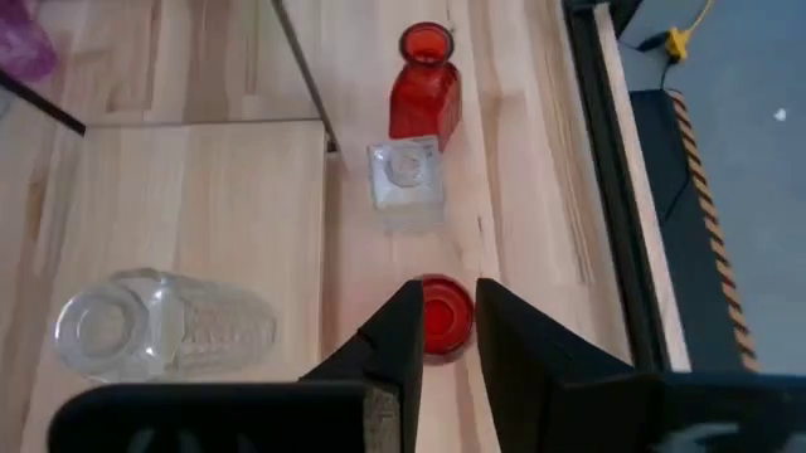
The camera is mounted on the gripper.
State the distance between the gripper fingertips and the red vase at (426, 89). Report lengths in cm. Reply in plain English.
It's 22.2cm.
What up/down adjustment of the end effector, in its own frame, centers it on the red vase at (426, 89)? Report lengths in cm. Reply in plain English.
Move the gripper 4.4cm up.
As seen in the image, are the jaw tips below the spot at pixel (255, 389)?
No.
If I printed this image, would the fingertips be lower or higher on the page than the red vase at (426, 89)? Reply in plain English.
The fingertips are lower in the image.
